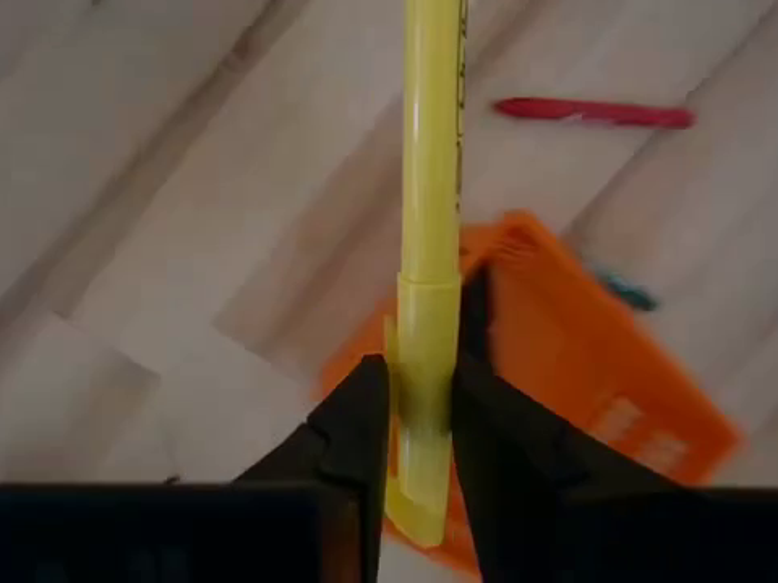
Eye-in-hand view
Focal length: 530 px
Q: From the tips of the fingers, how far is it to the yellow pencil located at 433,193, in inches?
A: approx 1.7 inches
